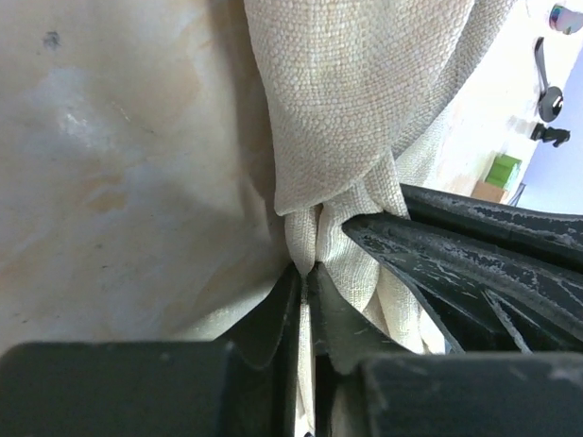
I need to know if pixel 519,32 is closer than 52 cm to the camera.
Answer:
yes
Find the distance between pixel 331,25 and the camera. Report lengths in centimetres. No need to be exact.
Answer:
Depth: 8 cm.
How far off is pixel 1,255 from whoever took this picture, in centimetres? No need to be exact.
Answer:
The depth is 7 cm.
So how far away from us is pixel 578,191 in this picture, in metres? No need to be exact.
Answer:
0.67 m from the camera.
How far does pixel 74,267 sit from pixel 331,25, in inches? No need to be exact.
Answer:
That's roughly 3 in.
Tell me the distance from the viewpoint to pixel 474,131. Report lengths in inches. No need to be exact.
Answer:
Close to 11 in.
